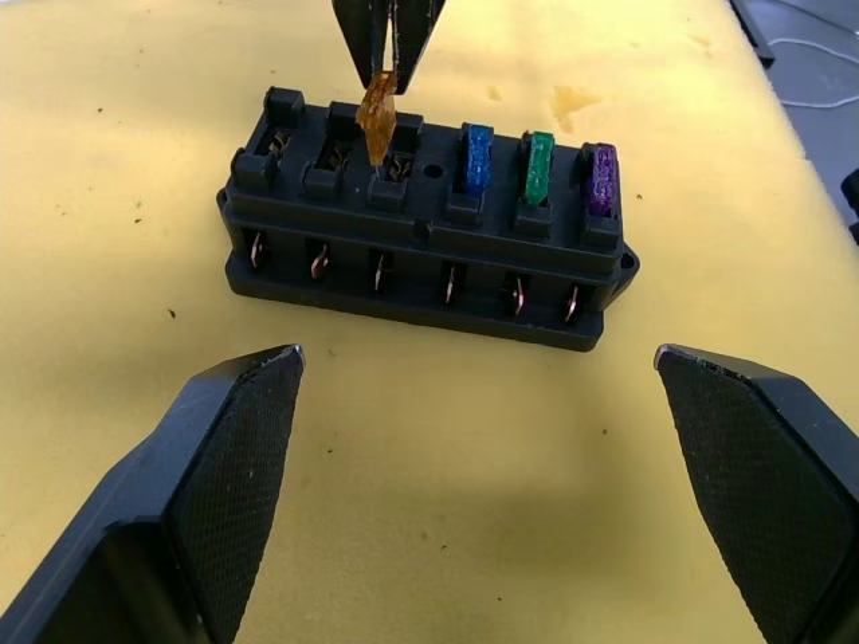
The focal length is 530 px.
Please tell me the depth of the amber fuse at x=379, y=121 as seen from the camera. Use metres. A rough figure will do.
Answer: 0.12 metres
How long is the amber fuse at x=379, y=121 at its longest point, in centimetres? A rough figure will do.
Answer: 2 centimetres
